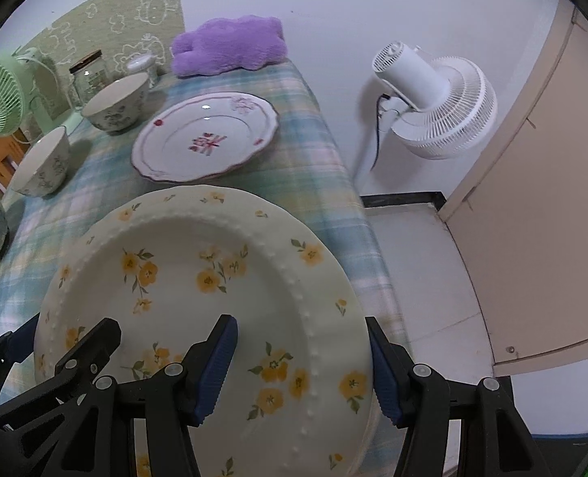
1. Is the white floor fan near (432, 101) nearer to the point the photo was taken from than the spot at (460, 242)?
yes
2. Please report the distance between the lens and the spot at (151, 220). (Unit: centimetres) Just the number.
13.0
3. By how much does the camera's distance to the spot at (444, 204) exceed its distance to the spot at (420, 60), in centimetres? Just the number.
74.2
